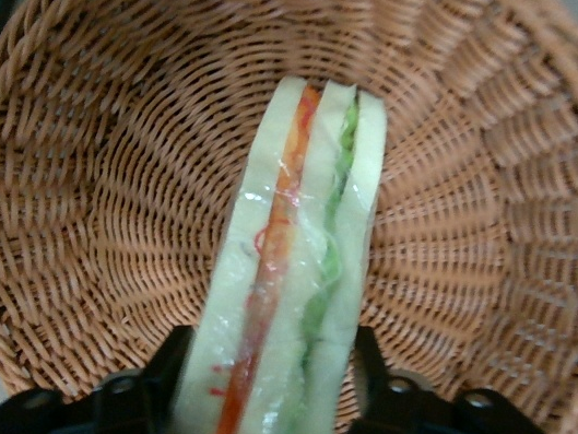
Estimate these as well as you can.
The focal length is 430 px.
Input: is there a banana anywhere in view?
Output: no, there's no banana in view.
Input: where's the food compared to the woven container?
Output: the wrapped sandwich is inside the wicker basket.
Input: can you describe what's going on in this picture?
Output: the camera is looking down into a brown wicker basket. a sandwich in clear plastic wrap, with pale bread and red and green fillings, is in view, and the black gripper fingers show at the bottom on either side of it.
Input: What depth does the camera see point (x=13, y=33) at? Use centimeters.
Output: 17.7
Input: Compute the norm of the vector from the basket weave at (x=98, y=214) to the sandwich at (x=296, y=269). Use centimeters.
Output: 14.5
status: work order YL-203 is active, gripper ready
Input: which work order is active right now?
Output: YL-203
